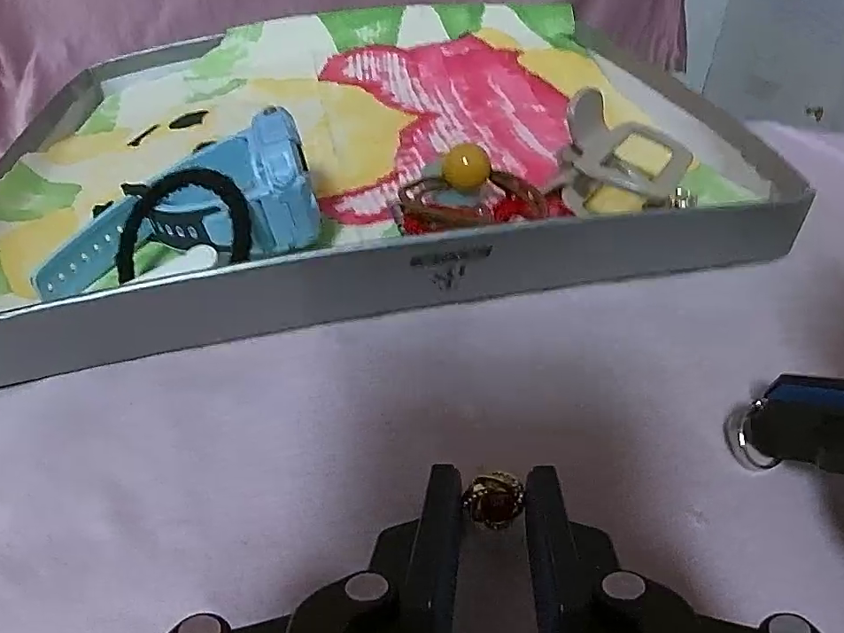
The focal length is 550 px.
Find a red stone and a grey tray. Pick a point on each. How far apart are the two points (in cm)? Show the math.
Red stone: pixel (494, 504), depth ≈ 12.4 cm
Grey tray: pixel (448, 295), depth ≈ 16.6 cm
Gap across the image ≈ 5.4 cm
Depth gap = 16.6 - 12.4 = 4.2 cm
Distance = √(gap across the image² + depth gap²) = √(5.4² + 4.2²) = 6.8 cm
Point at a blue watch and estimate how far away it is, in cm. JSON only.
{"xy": [275, 171], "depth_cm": 15.1}
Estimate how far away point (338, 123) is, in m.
0.26
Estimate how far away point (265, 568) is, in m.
0.11
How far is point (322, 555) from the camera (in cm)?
11.4
